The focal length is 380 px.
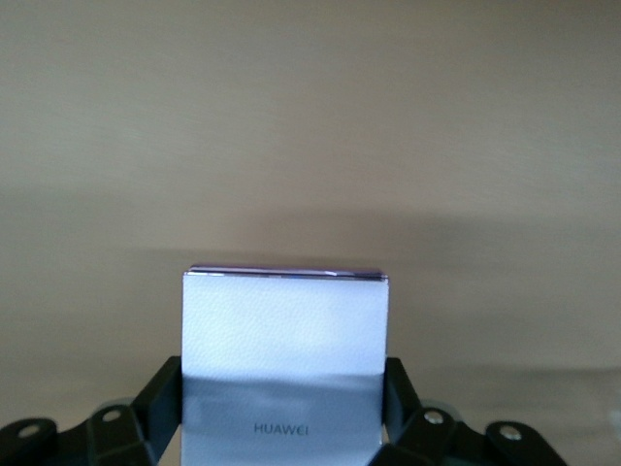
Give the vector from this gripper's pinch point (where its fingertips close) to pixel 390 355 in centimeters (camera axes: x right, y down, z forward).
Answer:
(5.8, 1.5, 6.6)

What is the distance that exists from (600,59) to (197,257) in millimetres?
260

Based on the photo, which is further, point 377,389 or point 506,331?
point 506,331

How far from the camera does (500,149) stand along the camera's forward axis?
0.22 m

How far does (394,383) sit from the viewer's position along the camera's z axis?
128mm

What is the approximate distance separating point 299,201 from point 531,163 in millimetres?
139

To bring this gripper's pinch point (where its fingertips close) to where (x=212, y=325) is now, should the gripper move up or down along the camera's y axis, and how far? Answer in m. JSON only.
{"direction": "up", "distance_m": 0.027}

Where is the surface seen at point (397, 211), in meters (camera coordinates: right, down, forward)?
(0.049, -0.014, 0.221)

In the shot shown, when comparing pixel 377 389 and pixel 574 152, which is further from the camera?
pixel 574 152

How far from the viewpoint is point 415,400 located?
11.8 cm

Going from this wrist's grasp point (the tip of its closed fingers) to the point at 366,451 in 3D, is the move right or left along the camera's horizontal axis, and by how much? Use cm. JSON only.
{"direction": "right", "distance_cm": 3.0}

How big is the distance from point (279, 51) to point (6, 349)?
0.24 metres

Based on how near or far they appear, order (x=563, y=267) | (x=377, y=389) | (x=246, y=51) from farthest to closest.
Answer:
(x=563, y=267)
(x=246, y=51)
(x=377, y=389)

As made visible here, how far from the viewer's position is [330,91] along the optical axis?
0.21 meters

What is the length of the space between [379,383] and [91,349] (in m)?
0.18

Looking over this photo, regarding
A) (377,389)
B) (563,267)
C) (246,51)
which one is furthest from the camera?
(563,267)

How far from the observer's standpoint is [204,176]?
0.21m

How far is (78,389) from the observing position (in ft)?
0.74

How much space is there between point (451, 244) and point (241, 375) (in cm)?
14.8

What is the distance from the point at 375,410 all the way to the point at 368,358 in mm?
19

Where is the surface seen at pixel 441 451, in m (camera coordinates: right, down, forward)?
(0.032, 0.055, 0.094)

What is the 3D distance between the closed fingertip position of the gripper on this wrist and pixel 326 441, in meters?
0.04

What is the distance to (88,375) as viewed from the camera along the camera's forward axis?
0.736 ft

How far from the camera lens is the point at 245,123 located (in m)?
0.21

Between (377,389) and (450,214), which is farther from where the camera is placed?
(450,214)

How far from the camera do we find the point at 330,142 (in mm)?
215

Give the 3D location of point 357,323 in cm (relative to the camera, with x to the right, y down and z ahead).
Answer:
(1.6, 3.2, 13.4)
